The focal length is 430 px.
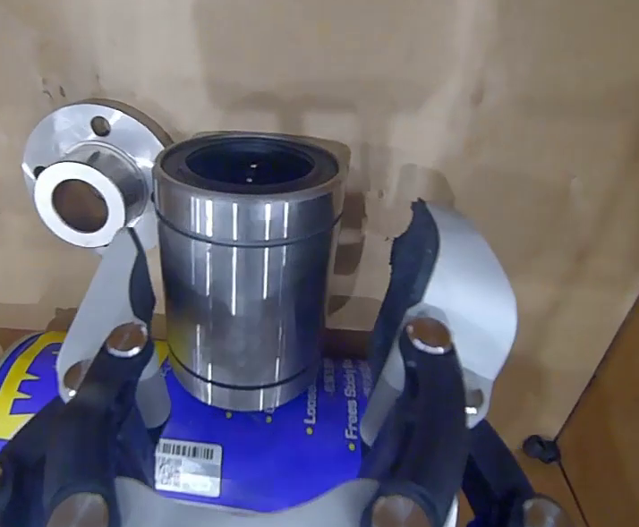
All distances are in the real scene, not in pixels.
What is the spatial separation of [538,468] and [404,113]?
0.165 m

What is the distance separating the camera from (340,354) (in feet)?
0.564

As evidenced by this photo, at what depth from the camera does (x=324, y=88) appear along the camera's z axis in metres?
0.124

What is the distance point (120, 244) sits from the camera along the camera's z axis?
104 mm

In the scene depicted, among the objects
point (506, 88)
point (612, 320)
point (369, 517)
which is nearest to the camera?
point (369, 517)

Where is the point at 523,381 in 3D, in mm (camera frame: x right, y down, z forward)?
(80, 48, 185)

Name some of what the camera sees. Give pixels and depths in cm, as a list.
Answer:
- upright steel cylinder [247, 267]: 9.8 cm
- flanged metal fitting [86, 179]: 11.9 cm
- blue spray can [256, 438]: 13.1 cm

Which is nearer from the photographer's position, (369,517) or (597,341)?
(369,517)

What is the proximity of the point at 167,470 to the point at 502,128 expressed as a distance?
0.469ft

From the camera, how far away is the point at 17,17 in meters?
0.110

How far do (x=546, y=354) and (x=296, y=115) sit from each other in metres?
0.132

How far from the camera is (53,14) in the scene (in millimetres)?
110

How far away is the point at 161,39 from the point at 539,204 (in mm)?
127

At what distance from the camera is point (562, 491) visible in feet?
0.619

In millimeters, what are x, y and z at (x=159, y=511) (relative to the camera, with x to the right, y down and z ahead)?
(-23, 36, 60)

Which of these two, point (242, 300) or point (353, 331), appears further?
point (353, 331)

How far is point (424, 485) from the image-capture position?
0.067 metres

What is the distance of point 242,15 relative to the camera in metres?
0.113
